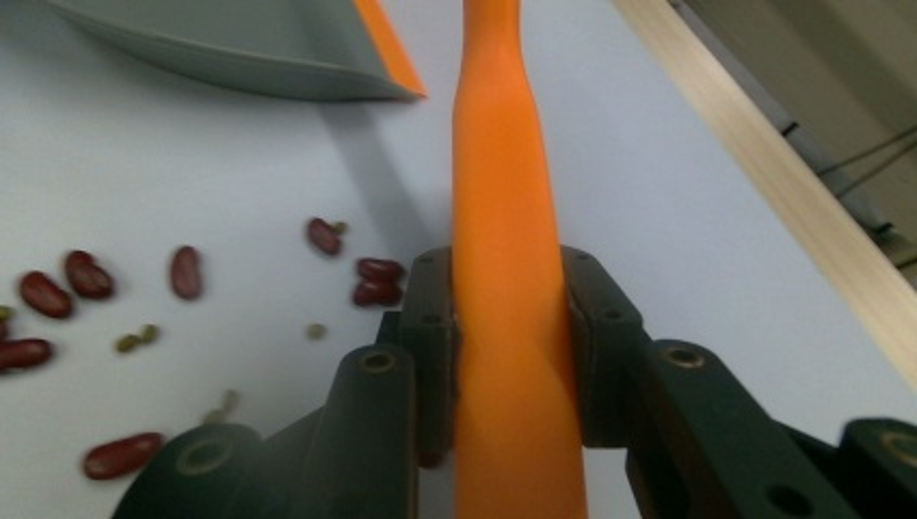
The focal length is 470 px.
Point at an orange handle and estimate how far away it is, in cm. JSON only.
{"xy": [517, 424], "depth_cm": 7.5}
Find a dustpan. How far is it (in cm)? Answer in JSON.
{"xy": [301, 48], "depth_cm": 19.1}
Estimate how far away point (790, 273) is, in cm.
21.9
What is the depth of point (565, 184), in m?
0.205
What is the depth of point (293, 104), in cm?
18.2
